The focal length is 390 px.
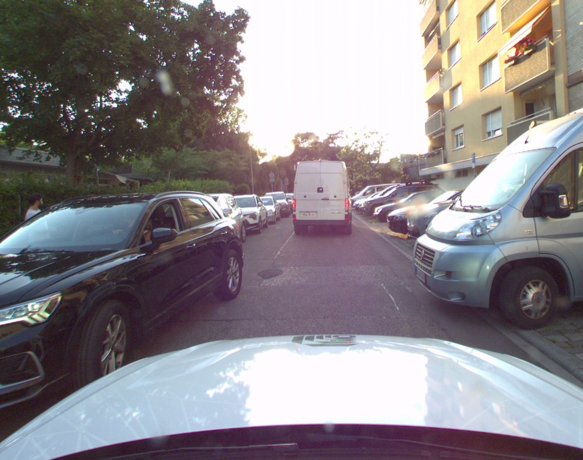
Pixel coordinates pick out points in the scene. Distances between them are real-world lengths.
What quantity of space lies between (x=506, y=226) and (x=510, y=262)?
1.71 ft

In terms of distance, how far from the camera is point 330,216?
13.0 m

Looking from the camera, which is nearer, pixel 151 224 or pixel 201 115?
pixel 151 224

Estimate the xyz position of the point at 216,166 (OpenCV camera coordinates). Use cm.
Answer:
(-713, -611, 3745)

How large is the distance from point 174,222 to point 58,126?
11.5m

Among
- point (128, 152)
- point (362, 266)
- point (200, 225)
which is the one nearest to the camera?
point (200, 225)

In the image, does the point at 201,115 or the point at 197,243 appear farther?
the point at 201,115

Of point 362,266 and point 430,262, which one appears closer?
point 430,262

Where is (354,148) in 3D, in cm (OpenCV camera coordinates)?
(1017, -1287, 6098)

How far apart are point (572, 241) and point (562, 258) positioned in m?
0.22

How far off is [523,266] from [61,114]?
574 inches

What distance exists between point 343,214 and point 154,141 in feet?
30.8

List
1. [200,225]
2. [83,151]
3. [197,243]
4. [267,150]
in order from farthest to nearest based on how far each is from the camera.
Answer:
[267,150] > [83,151] > [200,225] > [197,243]

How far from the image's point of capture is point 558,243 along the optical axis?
4.13 m

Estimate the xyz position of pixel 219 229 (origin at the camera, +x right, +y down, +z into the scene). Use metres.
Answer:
(-1.00, -0.02, 5.63)

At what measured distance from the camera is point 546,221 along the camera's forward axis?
4.14 metres

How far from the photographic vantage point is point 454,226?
15.3 ft

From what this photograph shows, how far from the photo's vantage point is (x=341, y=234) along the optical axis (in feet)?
45.1

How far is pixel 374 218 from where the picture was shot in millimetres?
20629

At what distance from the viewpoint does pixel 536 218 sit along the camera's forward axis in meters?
4.15

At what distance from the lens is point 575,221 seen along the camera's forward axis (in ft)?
13.4

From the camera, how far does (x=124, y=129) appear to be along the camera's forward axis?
500 inches

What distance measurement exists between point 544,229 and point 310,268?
465cm
